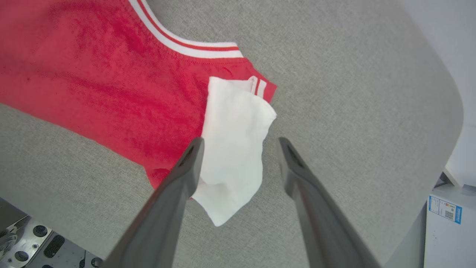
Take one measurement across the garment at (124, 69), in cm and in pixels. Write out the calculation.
Physical size ≈ 12.2 cm
Edges: (87, 137), (154, 16)
Size in the image = √((154 - 87)² + (137 - 16)²) = 138 px
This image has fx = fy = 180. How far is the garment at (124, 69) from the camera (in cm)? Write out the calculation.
Depth = focal length · physical size / size in the image = 180 · 12.2 / 138 = 15.9 cm
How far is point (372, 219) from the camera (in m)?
0.244
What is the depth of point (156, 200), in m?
0.070
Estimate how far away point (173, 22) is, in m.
0.165
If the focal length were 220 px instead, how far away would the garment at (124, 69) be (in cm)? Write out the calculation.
Depth = focal length · physical size / size in the image = 220 · 12.2 / 138 = 19.4 cm
